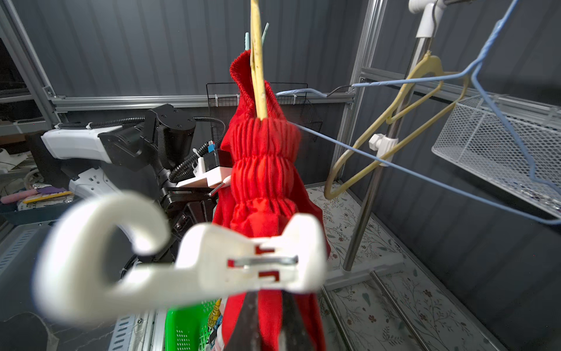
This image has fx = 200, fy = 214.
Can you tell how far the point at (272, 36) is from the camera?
64.4 cm, roughly.
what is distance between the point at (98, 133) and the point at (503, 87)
That's roughly 82.9 cm.
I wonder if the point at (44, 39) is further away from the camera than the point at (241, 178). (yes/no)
yes
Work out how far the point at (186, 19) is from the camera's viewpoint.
Close to 55.8 cm.
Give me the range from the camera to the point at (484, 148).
The depth is 38.2 cm.
